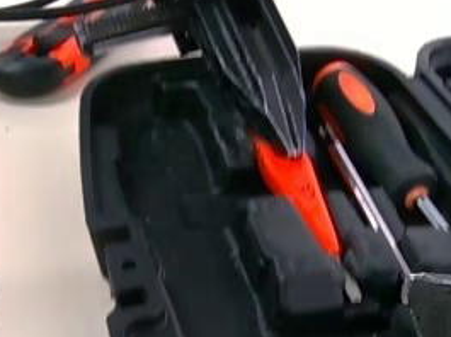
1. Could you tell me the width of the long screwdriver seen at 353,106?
2cm.
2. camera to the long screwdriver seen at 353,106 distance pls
27cm.
